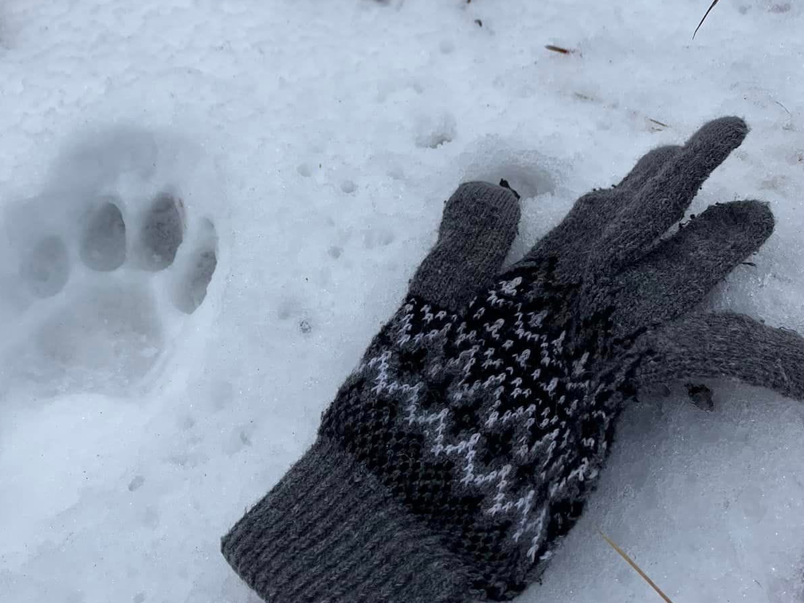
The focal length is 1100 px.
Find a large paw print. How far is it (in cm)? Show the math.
Pixel: (94, 271)
Edge pixels: (13, 384), (174, 161)
Size in pixels = √((174 - 13)² + (384 - 161)²) = 275 px
Real size ≈ 10.8 cm
Depth = focal length · real size / size in pixels = 1100 · 10.8 / 275 = 43.2 cm
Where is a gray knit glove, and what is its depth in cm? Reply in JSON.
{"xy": [503, 406], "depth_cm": 36.2}
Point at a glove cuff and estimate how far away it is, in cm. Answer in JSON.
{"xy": [349, 571], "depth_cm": 35.1}
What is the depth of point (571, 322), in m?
0.38
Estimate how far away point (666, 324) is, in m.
0.37
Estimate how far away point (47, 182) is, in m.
0.44
